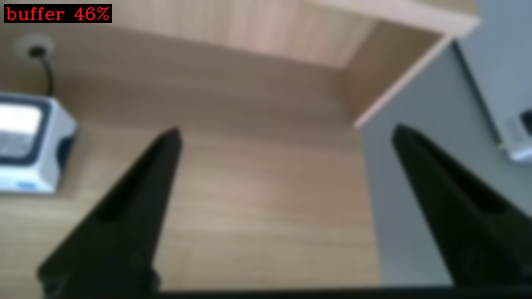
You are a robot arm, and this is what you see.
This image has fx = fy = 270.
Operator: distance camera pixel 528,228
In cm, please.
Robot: 6.9 cm
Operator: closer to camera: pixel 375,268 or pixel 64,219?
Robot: pixel 64,219
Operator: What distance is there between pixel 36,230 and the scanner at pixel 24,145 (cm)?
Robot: 10.8 cm
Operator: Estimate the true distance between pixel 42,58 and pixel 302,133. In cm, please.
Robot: 45.0 cm
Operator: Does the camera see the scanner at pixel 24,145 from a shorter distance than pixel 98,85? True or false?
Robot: true
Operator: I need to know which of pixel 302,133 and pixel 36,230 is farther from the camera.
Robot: pixel 302,133
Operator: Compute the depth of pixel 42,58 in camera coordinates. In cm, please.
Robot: 43.0 cm
